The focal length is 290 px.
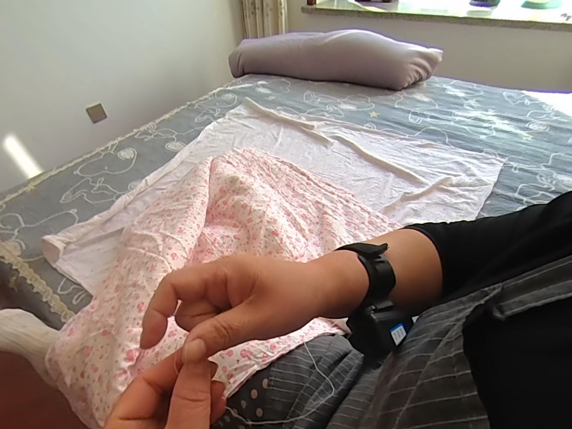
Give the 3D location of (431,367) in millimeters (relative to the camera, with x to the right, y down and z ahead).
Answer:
(95, 99, 190)

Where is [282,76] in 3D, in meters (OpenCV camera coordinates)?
(-0.017, -0.735, 1.557)

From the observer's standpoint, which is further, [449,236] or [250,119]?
[250,119]

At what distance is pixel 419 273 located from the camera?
11.35 inches

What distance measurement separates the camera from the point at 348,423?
32.4 centimetres

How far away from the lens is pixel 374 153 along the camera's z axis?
101.4 centimetres

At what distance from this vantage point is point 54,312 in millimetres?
633

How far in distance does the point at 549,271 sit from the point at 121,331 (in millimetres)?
526

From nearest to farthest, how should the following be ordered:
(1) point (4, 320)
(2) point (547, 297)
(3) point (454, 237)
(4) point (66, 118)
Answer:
(2) point (547, 297) → (3) point (454, 237) → (1) point (4, 320) → (4) point (66, 118)

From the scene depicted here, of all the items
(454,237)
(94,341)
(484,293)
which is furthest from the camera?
(94,341)

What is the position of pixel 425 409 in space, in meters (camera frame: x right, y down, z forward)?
(0.086, 0.120, 0.181)

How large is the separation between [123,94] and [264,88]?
896 millimetres

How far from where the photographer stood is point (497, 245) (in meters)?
0.264

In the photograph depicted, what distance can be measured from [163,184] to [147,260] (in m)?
0.428

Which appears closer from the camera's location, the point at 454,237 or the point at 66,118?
the point at 454,237

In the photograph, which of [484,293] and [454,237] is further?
[454,237]

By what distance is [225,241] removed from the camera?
673 millimetres

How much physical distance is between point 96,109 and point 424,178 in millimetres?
1770

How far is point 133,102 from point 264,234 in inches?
61.99

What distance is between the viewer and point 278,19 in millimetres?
2098

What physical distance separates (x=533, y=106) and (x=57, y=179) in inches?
73.36

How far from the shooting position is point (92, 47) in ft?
5.141

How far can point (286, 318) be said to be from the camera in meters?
0.199
